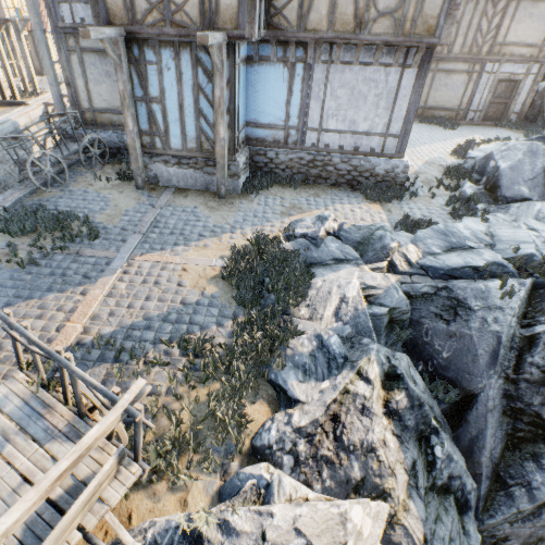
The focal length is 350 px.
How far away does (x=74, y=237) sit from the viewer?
8.07m

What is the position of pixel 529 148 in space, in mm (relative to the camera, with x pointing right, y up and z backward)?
(7736, 3757, -11166)

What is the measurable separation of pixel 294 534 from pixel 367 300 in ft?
14.2

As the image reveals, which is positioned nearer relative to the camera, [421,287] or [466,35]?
[421,287]

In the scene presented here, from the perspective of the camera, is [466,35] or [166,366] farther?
[466,35]

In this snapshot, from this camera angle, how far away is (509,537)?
25.3ft

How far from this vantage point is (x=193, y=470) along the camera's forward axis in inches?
164

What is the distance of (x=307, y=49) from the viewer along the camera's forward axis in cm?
967

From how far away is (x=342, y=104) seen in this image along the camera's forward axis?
10.4 m

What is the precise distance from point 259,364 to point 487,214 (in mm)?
8289

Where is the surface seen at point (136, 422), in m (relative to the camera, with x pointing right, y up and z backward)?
(-1.27, -1.39, -3.14)

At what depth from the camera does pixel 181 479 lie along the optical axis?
156 inches

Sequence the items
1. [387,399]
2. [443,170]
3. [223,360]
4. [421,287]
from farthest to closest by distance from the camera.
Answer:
[443,170]
[421,287]
[223,360]
[387,399]

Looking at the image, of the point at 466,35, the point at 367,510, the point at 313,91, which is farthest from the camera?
the point at 466,35

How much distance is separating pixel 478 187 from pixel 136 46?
10818 millimetres

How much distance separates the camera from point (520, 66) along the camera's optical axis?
59.4ft

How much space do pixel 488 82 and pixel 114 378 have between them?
22.0 meters

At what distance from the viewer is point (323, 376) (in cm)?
521

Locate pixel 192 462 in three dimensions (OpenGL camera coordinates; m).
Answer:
(-0.99, -2.32, -4.17)

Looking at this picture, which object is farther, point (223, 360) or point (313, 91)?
point (313, 91)

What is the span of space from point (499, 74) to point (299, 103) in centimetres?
1394

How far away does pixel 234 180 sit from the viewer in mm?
10473

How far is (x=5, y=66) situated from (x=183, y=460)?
22578mm
